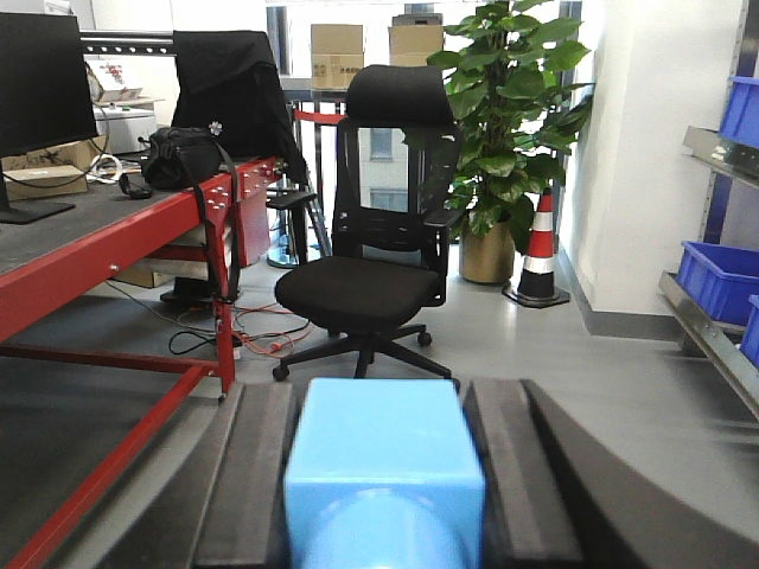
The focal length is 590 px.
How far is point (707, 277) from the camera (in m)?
1.80
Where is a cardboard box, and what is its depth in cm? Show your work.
Pixel: (412, 42)
Edge pixels: (390, 45), (442, 45)
Span in pixels = 442 - 390 = 52 px
Actual span: about 23.4 cm
Depth = focal length * actual span / span in pixels = 590 * 23.4 / 52 = 265.5 cm
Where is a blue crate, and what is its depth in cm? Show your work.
Pixel: (739, 127)
Edge pixels: (739, 77), (739, 142)
Span in pixels = 142 - 77 = 65 px
Actual span: about 17.9 cm
Depth = focal length * actual span / span in pixels = 590 * 17.9 / 65 = 162.5 cm
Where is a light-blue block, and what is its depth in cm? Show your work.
Pixel: (386, 480)
Edge pixels: (286, 473), (482, 473)
Span in pixels = 482 - 286 = 196 px
Actual span: about 2.7 cm
Depth = focal length * actual span / span in pixels = 590 * 2.7 / 196 = 8.1 cm
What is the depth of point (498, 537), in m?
0.08
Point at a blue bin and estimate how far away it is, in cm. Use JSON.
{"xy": [750, 344], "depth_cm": 155.2}
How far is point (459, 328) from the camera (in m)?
2.43
